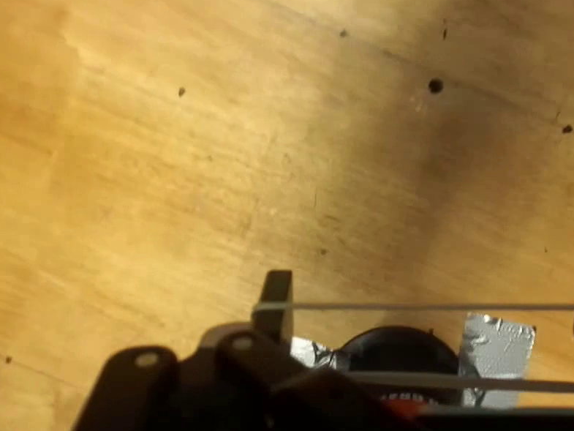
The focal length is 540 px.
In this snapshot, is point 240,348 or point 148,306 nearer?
point 240,348

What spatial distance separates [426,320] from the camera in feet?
1.198

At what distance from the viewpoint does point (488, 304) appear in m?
0.358

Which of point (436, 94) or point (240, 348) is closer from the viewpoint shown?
point (240, 348)

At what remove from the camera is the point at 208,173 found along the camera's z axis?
14.60 inches

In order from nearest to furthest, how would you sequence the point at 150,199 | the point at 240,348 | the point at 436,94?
the point at 240,348 → the point at 436,94 → the point at 150,199

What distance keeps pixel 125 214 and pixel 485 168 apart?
24.7 cm

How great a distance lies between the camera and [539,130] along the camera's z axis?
33.9cm

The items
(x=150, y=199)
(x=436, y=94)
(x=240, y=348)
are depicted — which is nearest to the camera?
(x=240, y=348)

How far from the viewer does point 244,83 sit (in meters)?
0.359

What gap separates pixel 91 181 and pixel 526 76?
29.9 cm

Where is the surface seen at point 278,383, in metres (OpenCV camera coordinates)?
(-0.001, 0.030, 0.097)

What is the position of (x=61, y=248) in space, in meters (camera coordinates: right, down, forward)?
(-0.156, 0.023, 0.391)

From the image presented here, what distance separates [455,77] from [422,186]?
0.075m

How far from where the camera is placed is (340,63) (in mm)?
349

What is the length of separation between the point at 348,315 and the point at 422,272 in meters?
0.059

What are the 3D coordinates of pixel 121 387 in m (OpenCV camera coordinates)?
(-0.030, 0.031, 0.102)

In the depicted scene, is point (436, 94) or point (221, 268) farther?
point (221, 268)

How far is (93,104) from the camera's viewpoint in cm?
37.5

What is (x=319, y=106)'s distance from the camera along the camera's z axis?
0.355 m

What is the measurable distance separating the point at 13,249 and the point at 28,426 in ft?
0.431

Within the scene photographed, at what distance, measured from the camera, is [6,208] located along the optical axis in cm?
39.2

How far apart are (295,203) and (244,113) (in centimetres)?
6.9
